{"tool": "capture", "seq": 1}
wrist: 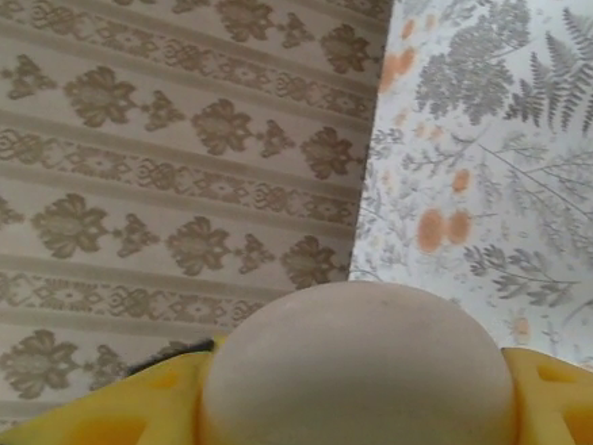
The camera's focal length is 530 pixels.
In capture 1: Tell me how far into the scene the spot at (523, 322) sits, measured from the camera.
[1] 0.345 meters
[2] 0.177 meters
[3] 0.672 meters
[1] 0.345 meters

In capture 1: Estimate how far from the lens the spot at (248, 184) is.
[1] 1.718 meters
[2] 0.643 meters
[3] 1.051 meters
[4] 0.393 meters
[2] 0.643 meters

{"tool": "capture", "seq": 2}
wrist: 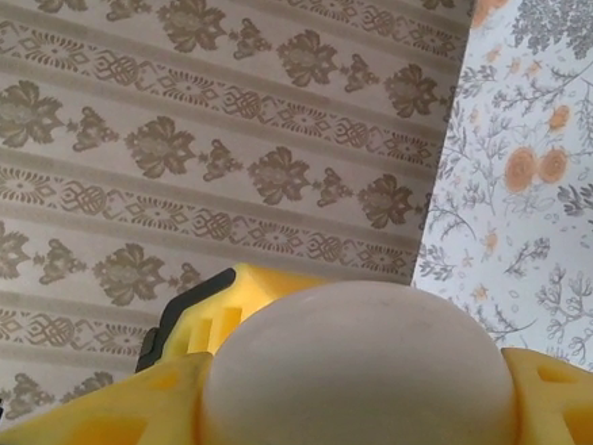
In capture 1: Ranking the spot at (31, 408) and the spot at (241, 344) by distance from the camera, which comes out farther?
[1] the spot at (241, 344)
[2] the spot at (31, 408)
[2] the spot at (31, 408)

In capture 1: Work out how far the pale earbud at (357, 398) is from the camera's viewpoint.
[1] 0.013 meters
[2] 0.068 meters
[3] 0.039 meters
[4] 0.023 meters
[2] 0.068 meters

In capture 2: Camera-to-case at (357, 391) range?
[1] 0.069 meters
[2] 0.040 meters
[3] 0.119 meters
[1] 0.069 meters

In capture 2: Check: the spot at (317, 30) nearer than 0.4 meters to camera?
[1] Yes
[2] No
[2] No

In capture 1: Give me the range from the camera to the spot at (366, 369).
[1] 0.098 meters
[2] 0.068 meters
[2] 0.068 meters

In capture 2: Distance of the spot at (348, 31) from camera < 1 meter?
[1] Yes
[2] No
[1] Yes

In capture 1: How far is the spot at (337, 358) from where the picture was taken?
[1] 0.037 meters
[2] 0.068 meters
[2] 0.068 meters

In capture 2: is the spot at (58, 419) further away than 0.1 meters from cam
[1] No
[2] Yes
[1] No

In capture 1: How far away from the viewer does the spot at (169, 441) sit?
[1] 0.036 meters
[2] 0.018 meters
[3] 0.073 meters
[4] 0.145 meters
[3] 0.073 meters

